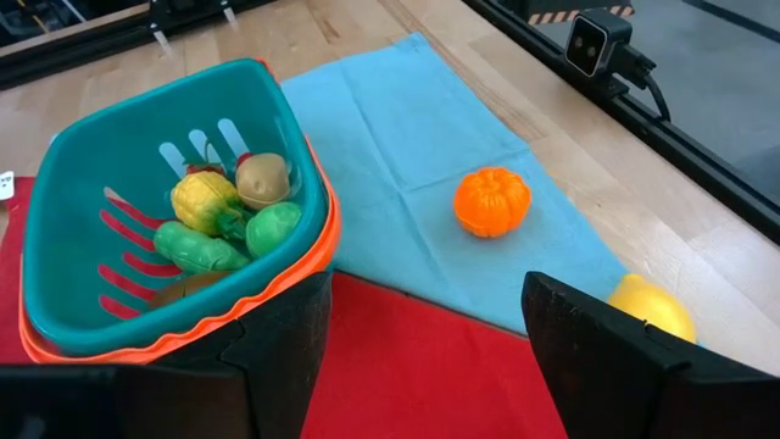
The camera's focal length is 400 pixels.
Prompt: Relative to the TCP, is the basket located at (95, 272) off to the right? Return a boolean.
Response: false

Prompt: How far do I shift left or right to line up with the produce located at (272, 224)? No need to be exact.
Response: 9 cm left

Prompt: How much further along its pointing direction must the tool tip go to reach the level of the produce located at (272, 224)? No need to be exact.
Response: 15 cm

Prompt: How would you describe where the blue cloth located at (399, 126) is, relative to the fingers, on all three gripper axes? No need to be exact.
Response: 1 cm left / 1 cm up / 30 cm forward

